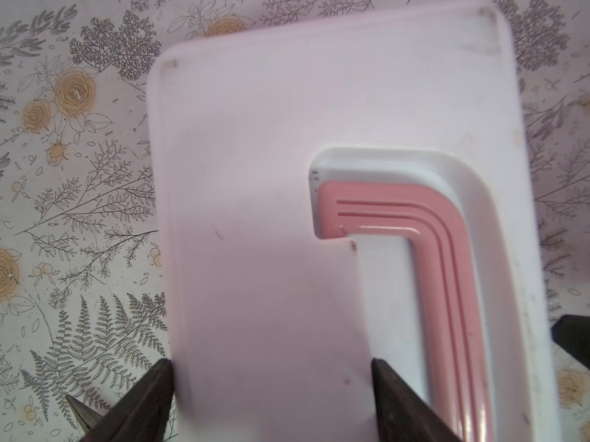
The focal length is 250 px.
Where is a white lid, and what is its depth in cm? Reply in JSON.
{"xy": [254, 151], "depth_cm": 9.4}
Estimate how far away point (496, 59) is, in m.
0.096
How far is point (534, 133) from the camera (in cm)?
20.7
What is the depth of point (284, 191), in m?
0.093
